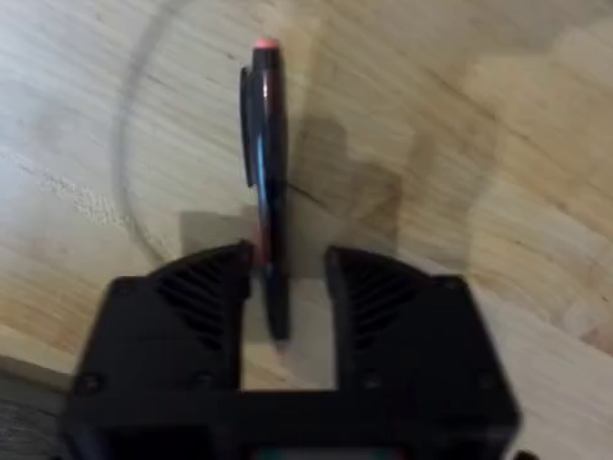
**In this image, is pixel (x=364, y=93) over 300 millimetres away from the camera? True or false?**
False

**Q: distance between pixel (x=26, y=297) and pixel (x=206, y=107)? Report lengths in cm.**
Somewhere around 13.2 centimetres.

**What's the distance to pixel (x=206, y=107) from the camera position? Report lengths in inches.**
Roughly 7.3 inches from the viewpoint.

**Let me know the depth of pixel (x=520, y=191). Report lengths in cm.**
20.0 centimetres from the camera.

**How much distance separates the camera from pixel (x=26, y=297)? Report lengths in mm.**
It's roughly 223 millimetres from the lens.

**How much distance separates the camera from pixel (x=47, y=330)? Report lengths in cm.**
About 23.0 centimetres from the camera.

